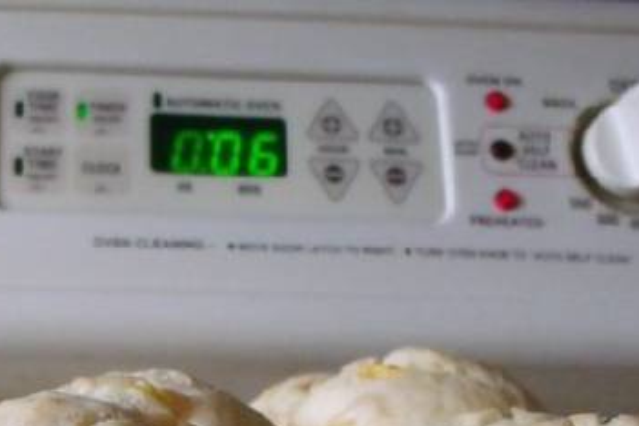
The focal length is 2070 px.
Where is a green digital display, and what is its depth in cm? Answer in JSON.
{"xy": [219, 146], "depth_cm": 70.2}
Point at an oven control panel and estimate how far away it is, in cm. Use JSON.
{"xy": [221, 146], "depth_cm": 70.2}
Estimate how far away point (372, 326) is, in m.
0.699
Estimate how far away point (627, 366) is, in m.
0.709
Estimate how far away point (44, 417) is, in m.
0.535
